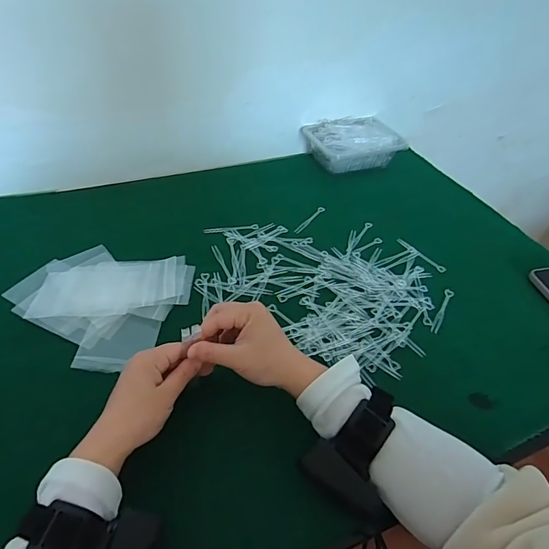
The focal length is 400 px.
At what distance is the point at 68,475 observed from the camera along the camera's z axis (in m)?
0.32

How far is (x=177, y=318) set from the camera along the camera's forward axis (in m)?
0.50

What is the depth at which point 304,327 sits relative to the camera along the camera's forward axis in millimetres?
503

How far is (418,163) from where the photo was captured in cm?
81.9

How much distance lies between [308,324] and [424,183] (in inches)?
17.05

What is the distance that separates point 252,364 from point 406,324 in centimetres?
22.8

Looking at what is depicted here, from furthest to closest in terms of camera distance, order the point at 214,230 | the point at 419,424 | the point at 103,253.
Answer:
the point at 214,230 → the point at 103,253 → the point at 419,424

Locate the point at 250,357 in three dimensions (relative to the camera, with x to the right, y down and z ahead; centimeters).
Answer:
(-2.3, 7.9, 39.0)

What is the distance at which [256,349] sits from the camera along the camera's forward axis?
0.39 meters

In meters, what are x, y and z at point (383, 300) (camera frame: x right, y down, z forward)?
(0.146, 0.034, 0.546)

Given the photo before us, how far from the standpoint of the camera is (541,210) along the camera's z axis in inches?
52.85

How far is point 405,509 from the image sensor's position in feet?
1.16

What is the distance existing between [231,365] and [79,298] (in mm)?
234

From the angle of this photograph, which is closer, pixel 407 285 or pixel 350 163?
pixel 407 285

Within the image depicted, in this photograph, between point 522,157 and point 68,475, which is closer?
point 68,475

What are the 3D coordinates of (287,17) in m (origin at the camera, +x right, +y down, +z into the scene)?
(0.026, -0.505, 0.767)

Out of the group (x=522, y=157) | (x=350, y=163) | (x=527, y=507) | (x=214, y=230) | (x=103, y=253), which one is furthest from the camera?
(x=522, y=157)

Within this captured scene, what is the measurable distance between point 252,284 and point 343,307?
0.413 ft

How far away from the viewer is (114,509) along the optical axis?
0.33m

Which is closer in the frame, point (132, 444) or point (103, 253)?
point (132, 444)

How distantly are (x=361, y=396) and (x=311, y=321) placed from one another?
143 millimetres

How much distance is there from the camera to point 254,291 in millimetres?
546

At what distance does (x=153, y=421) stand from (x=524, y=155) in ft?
3.95
